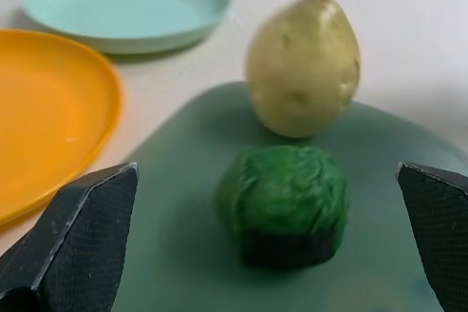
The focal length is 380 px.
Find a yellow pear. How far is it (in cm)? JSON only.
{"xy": [304, 53], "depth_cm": 20.2}
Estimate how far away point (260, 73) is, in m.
0.216
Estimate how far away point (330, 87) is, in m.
0.207
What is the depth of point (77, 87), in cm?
27.4
